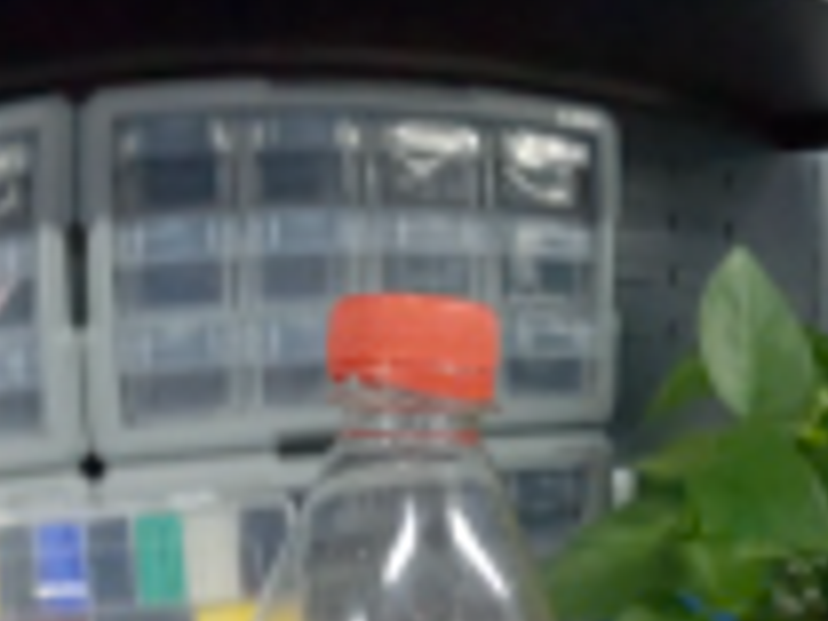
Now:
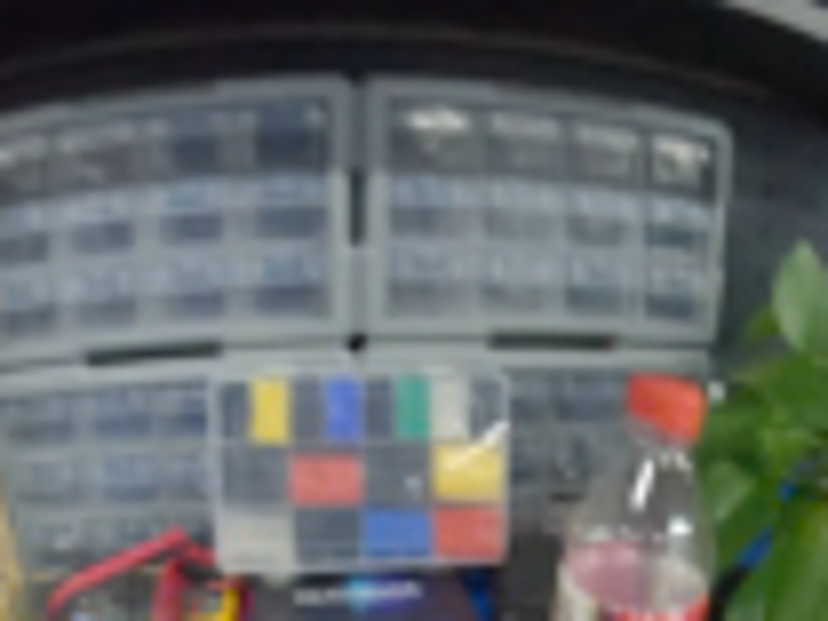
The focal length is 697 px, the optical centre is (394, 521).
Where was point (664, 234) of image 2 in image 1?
[529, 270]
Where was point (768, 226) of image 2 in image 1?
[675, 268]
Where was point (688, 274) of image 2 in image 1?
[568, 325]
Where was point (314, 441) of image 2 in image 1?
[29, 614]
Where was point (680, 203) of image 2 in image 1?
[550, 223]
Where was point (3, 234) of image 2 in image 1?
out of view
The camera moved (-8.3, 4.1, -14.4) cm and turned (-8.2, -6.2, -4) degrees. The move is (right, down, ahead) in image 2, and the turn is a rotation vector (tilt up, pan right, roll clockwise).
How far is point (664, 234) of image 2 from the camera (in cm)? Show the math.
In image 1: (529, 270)
Lens distortion: too large to triangulate
Depth ≈ 45.6 cm
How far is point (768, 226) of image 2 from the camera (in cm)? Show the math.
In image 1: (675, 268)
Lens distortion: too large to triangulate
Depth ≈ 61.7 cm
